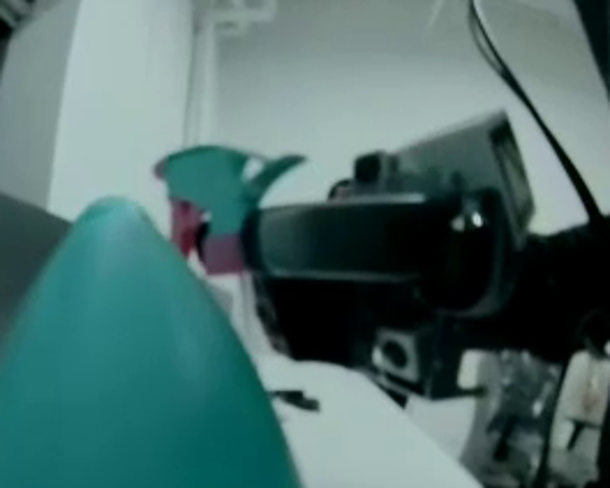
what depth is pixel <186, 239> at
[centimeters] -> About 15.1 cm.
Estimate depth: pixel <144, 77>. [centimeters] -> Maybe 127.7 cm.
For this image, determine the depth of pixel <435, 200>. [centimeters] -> 16.4 cm.
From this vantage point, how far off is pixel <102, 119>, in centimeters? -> Around 92.7 cm.
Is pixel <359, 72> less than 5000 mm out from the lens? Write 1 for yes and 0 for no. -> 1
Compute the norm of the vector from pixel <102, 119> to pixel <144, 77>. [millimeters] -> My estimate is 447 mm.
